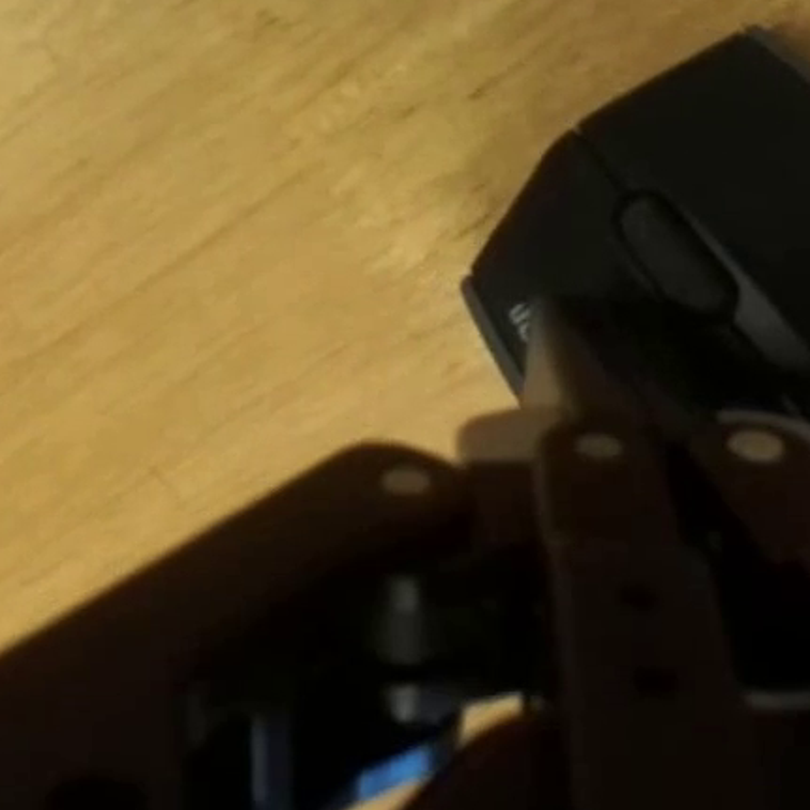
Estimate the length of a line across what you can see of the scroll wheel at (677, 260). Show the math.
Actual size ≈ 1.9 cm
Edge pixels: (626, 205), (730, 318)
Size in pixels = sqrt((730 - 626)^2 + (318 - 205)^2) = 154 px
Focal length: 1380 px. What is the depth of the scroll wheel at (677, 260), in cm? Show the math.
Distance = focal length * actual size / size in pixels = 1380 * 1.9 / 154 = 17.0 cm
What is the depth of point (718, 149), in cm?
17.1
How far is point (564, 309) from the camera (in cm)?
16.2
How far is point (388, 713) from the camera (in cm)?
12.3
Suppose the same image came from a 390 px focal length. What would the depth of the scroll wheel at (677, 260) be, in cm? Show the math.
Distance = focal length * actual size / size in pixels = 390 * 1.9 / 154 = 4.8 cm
